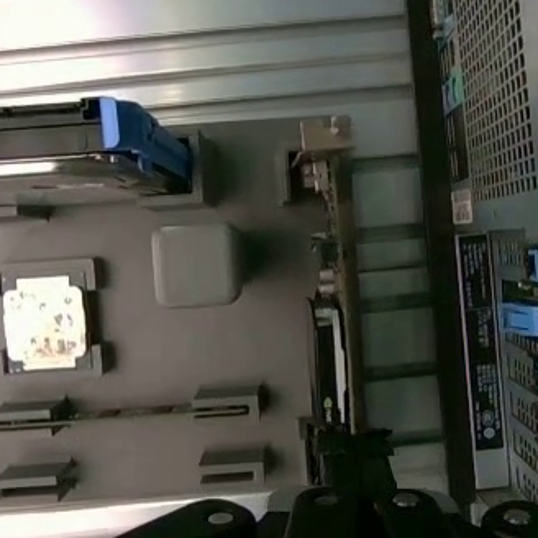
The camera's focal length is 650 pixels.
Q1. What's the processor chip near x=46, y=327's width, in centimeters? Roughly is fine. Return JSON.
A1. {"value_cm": 4}

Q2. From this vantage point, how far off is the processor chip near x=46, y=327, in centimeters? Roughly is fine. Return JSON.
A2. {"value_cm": 35}

